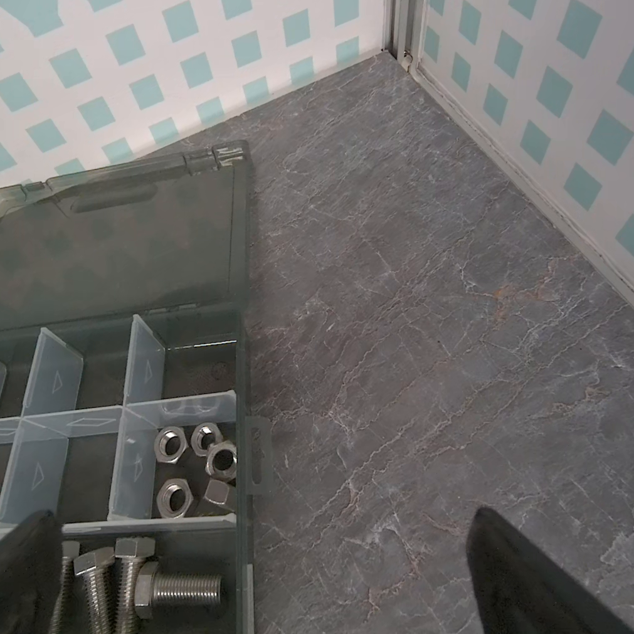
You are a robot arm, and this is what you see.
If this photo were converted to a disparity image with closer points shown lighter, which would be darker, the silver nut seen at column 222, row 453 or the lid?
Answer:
the lid
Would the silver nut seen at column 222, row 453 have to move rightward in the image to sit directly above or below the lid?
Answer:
no
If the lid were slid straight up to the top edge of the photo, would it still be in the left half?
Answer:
yes
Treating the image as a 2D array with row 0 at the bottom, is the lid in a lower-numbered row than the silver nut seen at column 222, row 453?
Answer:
no
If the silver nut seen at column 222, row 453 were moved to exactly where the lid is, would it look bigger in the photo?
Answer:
no
